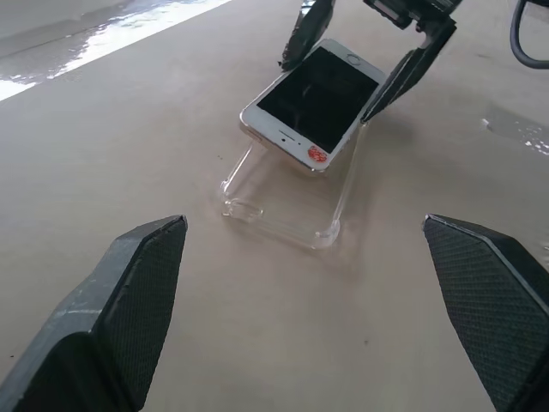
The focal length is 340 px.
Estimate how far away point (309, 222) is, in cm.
17.7
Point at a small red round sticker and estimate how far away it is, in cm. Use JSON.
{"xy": [317, 154], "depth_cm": 18.4}
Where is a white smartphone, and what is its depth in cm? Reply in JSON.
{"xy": [305, 116], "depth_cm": 19.9}
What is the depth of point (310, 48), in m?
0.22
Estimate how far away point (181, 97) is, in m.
0.23
